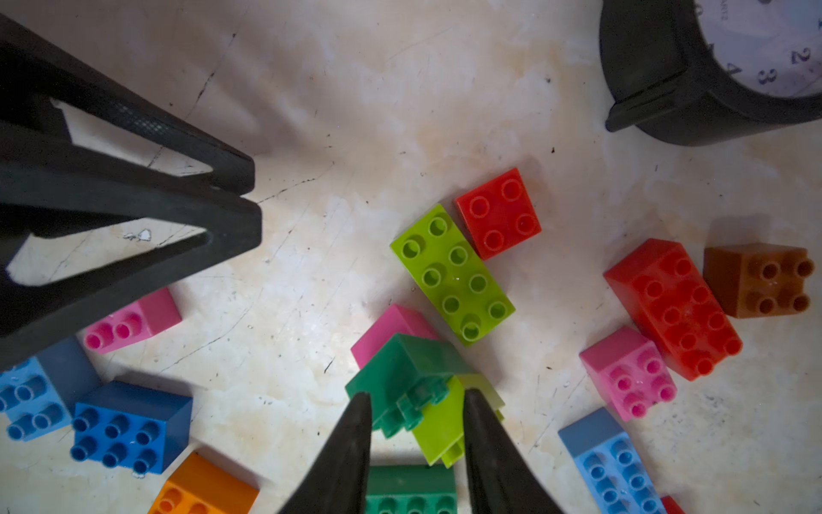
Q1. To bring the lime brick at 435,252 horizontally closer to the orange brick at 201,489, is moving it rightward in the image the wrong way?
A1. yes

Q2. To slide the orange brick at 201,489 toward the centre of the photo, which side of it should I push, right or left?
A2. left

